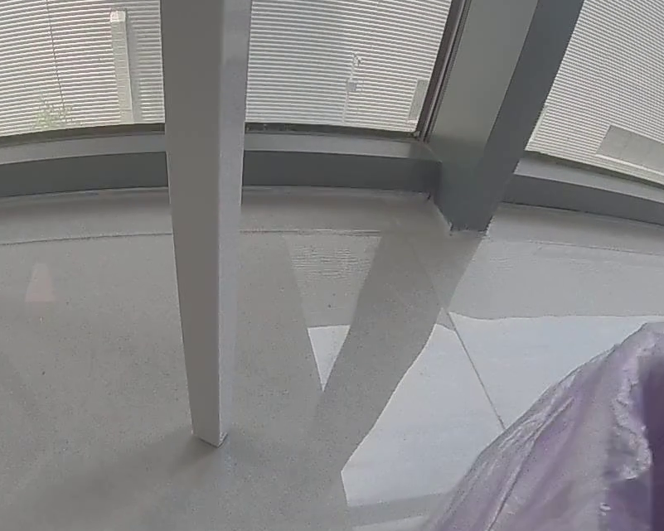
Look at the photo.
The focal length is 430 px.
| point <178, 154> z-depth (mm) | 157 |
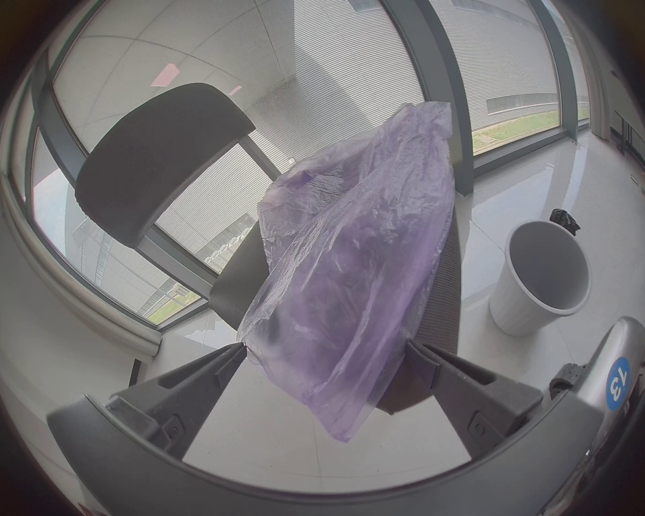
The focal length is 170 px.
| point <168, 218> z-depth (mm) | 667 |
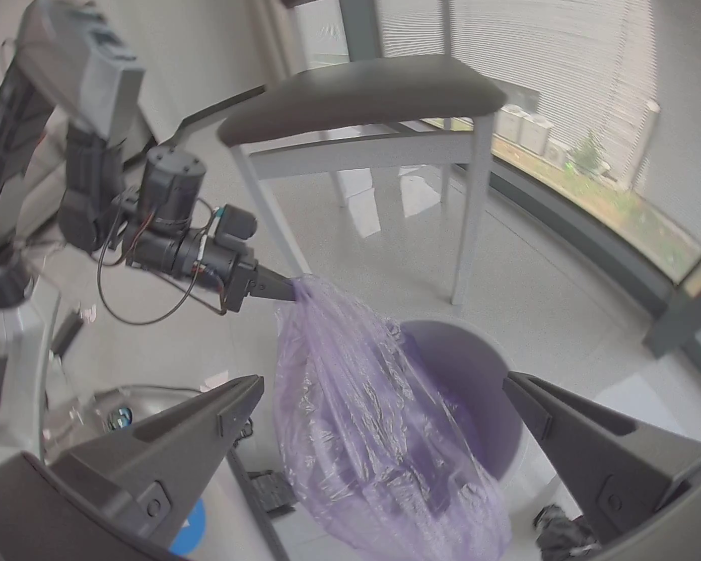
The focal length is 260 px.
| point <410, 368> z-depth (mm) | 259 |
